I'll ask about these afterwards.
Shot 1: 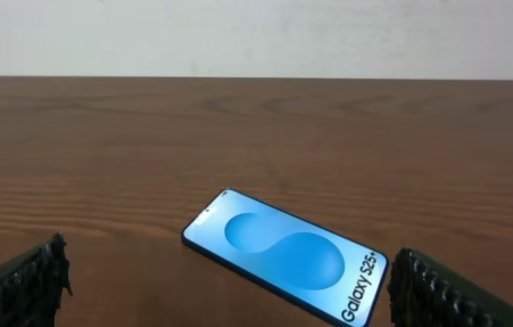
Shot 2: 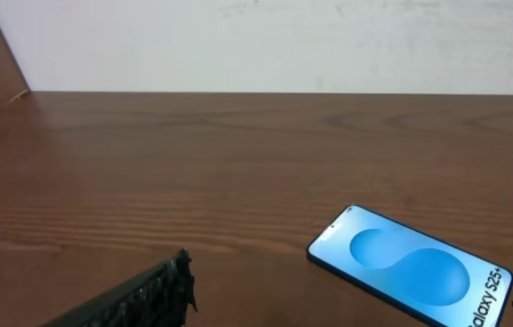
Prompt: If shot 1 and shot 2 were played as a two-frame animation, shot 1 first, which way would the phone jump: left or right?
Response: right

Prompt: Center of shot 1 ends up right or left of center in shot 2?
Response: right

